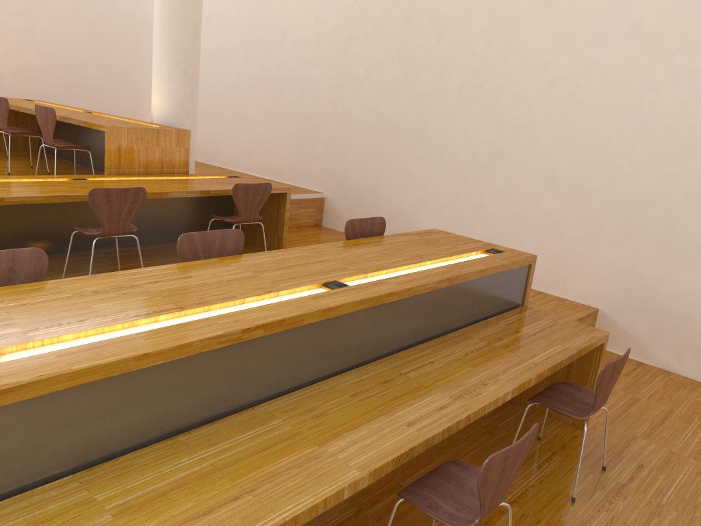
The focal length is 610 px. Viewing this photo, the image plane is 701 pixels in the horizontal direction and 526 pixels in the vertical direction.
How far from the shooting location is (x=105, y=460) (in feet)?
5.81

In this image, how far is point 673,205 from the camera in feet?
14.6

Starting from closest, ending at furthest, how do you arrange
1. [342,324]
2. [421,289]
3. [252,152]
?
[342,324] < [421,289] < [252,152]

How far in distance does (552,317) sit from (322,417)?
1.93 m

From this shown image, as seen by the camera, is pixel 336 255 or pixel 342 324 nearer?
pixel 342 324

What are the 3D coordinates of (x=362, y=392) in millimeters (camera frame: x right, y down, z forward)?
(47, 503, 2367)

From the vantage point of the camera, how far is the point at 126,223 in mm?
3952

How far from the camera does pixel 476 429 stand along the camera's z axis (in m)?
3.41

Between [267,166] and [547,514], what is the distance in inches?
217

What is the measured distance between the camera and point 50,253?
4618 mm

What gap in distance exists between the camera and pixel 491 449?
322 cm

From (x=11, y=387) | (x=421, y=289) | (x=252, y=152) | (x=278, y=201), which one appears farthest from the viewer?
(x=252, y=152)

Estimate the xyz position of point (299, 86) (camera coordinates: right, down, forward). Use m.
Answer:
(-0.58, -1.99, 6.85)

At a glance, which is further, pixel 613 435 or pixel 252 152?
pixel 252 152

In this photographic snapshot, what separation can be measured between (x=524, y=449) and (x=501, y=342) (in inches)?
42.2

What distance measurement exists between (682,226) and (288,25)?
15.2 feet

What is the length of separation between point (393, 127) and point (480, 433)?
355cm

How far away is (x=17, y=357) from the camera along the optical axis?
5.55ft

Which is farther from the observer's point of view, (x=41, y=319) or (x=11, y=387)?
(x=41, y=319)

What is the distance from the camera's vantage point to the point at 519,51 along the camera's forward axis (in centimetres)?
509

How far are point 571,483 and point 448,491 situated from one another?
1.12 m

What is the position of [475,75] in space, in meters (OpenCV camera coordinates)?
(1.11, -1.66, 5.39)

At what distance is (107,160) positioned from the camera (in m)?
4.83
